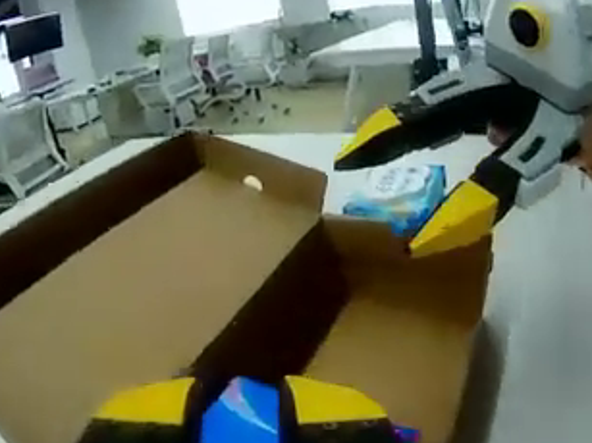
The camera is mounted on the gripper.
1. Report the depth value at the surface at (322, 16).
4.122 meters.
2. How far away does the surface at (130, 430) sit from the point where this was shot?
0.077 meters.
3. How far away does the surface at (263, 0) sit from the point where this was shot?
4.298 meters.
